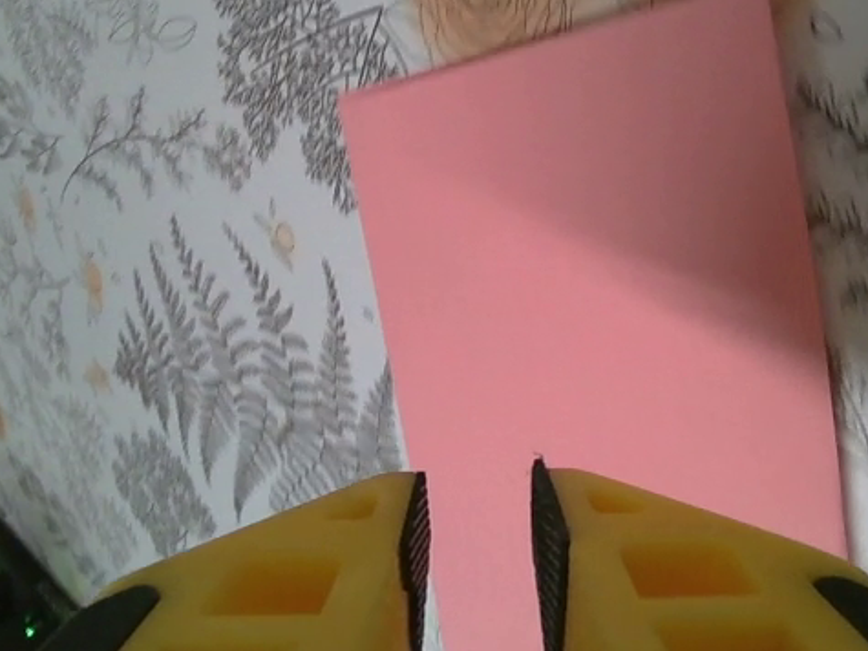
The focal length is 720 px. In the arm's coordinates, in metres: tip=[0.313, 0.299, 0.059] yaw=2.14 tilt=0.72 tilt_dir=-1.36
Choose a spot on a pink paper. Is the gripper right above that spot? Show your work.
Pink paper: pixel (587, 238)
Where the gripper would land: (640, 387)
Gap right in the image ≈ -0.011 m
Gap up in the image ≈ 0.026 m
Image right, in the arm's axes = (cos(yaw), sin(yaw)) = (cos(2.14), sin(2.14)) = (-0.539, 0.842)
Image up, in the arm's axes = (-sin(yaw), cos(yaw)) = (-0.842, -0.539)
Move = gap right × image right + gap up × image up = -0.011 × (-0.539, 0.842) + 0.026 × (-0.842, -0.539) = (-0.016, -0.023) m
Target = tip + move = (0.313, 0.299) + (-0.016, -0.023) = (0.297, 0.276) m
Length of the move = √((-0.016)² + (-0.023)²) = 0.028 m
Lined up (within 0.02 m)? 0.028 ≥ 0.02, so no
